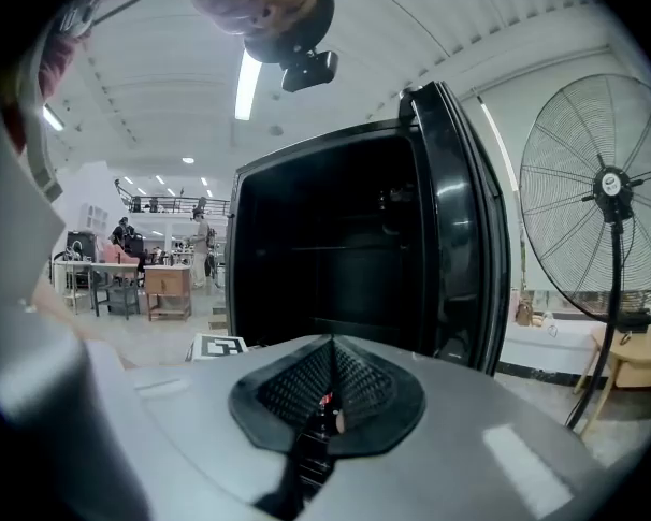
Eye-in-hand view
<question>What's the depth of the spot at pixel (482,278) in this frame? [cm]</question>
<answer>9.0 cm from the camera.</answer>
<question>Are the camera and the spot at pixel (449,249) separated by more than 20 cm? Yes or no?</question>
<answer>no</answer>
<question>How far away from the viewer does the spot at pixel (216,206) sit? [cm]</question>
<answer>It's roughly 608.6 cm from the lens.</answer>
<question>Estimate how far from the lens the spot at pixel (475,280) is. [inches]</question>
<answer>Roughly 3.7 in from the viewpoint.</answer>
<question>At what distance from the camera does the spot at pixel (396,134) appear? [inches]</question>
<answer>Roughly 6.3 in from the viewpoint.</answer>
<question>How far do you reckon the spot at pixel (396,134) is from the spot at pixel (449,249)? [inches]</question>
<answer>Best guess: 6.3 in.</answer>
